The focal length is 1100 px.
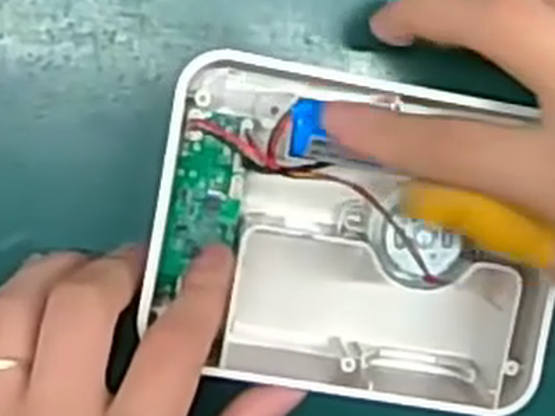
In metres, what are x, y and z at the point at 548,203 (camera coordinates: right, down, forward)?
(0.073, -0.001, 0.295)

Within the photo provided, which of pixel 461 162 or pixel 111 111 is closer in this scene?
pixel 461 162

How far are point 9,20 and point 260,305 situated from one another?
0.124 m

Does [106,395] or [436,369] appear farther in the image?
[436,369]

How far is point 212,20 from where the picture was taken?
14.50 inches

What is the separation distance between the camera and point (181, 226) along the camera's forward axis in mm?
357

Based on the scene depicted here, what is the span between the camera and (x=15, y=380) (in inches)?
12.54

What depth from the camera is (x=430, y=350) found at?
372mm

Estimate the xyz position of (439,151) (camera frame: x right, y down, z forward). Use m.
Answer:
(0.046, -0.016, 0.311)

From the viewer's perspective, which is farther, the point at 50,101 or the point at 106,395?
the point at 50,101

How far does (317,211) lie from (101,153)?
7.5cm

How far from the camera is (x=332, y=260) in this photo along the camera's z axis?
37.8cm

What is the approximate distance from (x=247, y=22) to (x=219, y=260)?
0.081 m

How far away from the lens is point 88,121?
14.58 inches

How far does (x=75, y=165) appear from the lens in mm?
372

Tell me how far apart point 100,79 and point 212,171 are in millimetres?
50

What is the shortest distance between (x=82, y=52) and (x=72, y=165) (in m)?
0.038

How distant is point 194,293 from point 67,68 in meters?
0.089

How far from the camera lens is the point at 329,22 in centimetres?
37.1

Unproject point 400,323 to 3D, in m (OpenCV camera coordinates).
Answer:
(0.042, 0.040, 0.375)

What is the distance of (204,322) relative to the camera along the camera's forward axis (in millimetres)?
332
